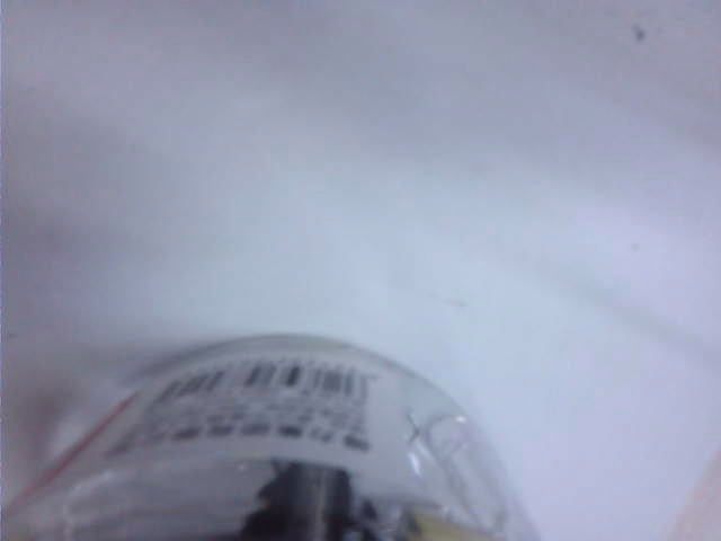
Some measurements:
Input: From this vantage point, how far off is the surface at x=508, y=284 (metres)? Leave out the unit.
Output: 0.101
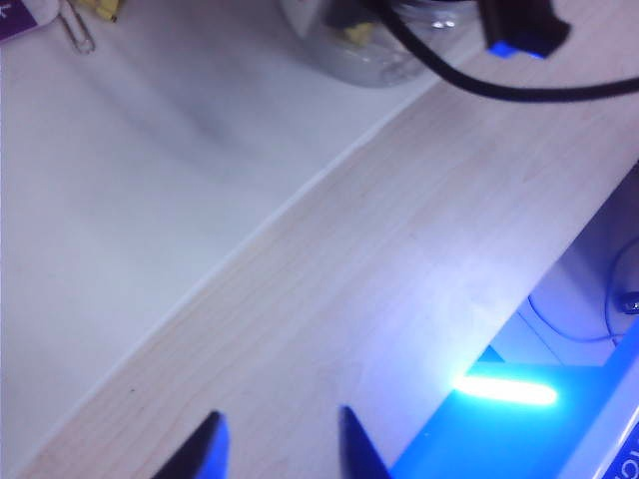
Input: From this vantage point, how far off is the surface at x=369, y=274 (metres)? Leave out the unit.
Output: 0.283
